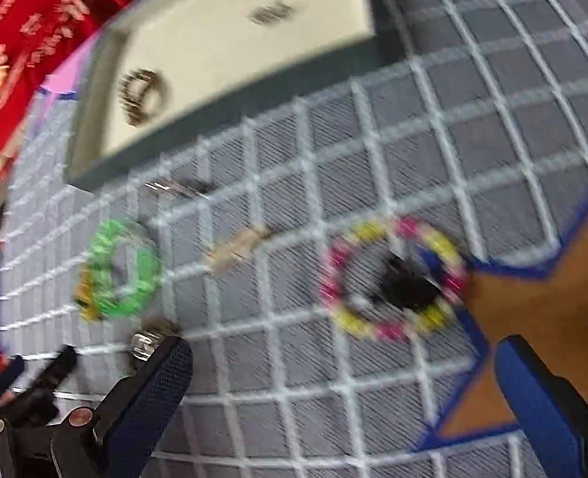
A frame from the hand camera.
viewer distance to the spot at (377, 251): 179 mm
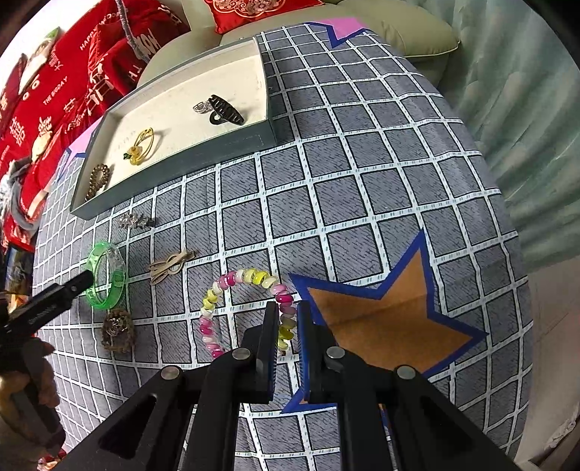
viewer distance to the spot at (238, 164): 197 mm
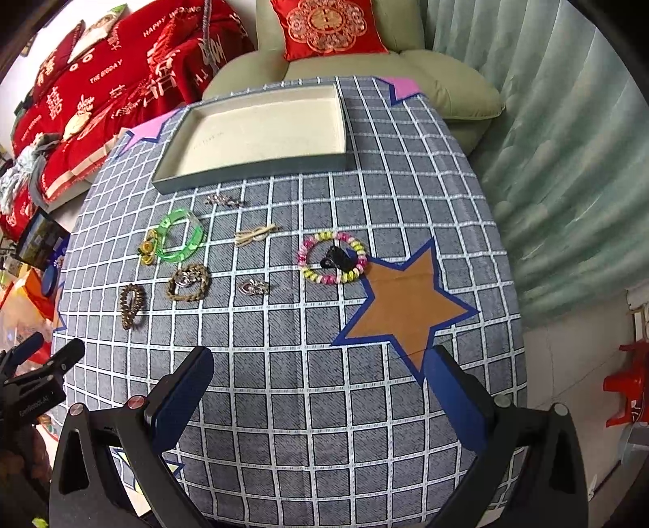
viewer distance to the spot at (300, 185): 302 mm
